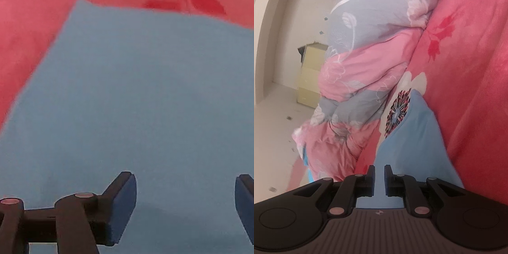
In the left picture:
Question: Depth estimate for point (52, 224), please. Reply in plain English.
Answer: Estimated at 9.5 cm.

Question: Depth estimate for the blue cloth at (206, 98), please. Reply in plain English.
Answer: Estimated at 25.5 cm.

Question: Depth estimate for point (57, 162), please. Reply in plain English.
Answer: Estimated at 19.8 cm.

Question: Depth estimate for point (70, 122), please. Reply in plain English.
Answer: Estimated at 22.1 cm.

